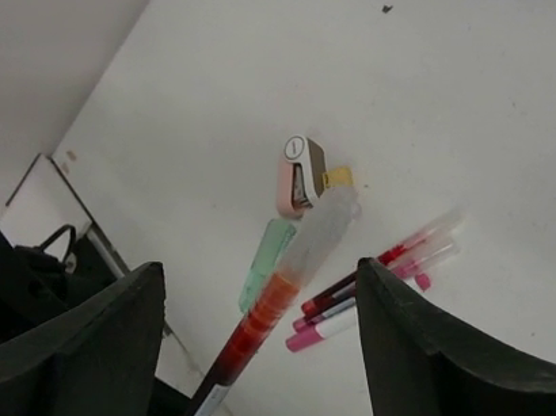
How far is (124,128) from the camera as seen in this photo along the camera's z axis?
660mm

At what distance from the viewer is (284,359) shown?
0.425 meters

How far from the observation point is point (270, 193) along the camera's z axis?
485mm

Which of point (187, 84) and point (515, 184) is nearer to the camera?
point (515, 184)

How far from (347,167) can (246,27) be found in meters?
0.232

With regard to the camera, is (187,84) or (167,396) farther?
(187,84)

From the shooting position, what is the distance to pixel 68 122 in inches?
30.02

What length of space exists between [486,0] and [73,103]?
566mm

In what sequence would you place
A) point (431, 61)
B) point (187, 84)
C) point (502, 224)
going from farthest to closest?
point (187, 84), point (431, 61), point (502, 224)

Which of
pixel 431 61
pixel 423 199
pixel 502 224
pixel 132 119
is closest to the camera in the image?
pixel 502 224

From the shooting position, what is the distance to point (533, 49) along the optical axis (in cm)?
37.7

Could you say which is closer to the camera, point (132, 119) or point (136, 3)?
point (132, 119)

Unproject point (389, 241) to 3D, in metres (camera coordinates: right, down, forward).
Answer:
(0.083, 0.025, 0.400)

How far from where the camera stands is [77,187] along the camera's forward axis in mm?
682

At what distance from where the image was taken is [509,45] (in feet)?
1.275

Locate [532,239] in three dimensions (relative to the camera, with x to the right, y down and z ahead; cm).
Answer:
(16.2, 2.0, 34.1)

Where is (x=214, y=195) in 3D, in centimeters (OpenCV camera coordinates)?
(-6.2, -1.2, 52.7)

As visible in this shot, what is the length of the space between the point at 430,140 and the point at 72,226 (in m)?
0.435

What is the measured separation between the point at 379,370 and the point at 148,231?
48.4 cm

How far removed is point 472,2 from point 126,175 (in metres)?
0.410

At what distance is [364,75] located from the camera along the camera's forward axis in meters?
0.461

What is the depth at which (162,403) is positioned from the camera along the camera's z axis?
205 mm

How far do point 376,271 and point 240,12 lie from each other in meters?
0.519
